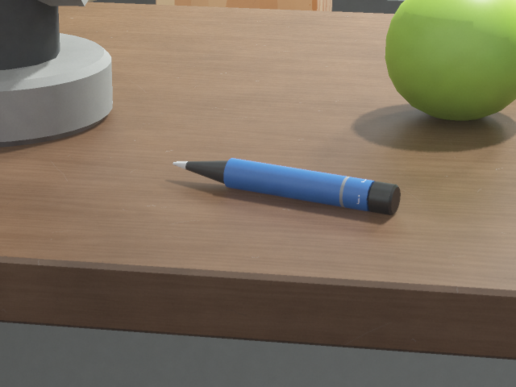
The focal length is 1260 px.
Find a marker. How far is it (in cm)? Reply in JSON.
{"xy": [300, 184], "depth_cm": 57.6}
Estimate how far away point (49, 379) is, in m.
2.048
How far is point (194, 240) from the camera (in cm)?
53.5
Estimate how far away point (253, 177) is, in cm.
58.6
